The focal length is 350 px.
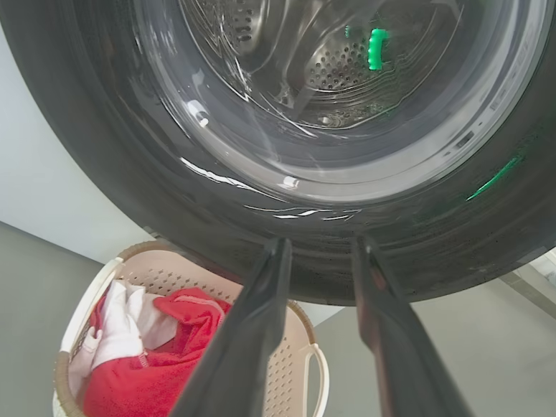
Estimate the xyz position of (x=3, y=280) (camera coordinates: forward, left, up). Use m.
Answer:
(0.457, 0.332, -0.088)

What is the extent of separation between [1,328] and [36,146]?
8.51 inches

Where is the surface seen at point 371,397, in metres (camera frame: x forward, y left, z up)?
(0.740, -0.205, -0.417)

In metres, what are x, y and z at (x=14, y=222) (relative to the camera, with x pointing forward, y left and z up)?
(0.482, 0.336, -0.018)

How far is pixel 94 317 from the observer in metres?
0.408

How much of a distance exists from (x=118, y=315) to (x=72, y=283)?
0.540ft

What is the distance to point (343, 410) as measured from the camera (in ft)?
2.232

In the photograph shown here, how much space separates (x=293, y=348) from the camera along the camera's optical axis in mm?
553

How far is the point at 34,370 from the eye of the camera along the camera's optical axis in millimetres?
423

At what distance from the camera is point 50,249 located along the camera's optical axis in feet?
1.670

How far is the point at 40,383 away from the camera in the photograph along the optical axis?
420 mm

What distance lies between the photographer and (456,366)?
100.5cm

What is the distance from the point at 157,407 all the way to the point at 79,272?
0.240 meters

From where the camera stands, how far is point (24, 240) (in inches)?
19.46

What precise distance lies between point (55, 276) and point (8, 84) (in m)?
0.255

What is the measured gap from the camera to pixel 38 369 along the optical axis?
426 mm
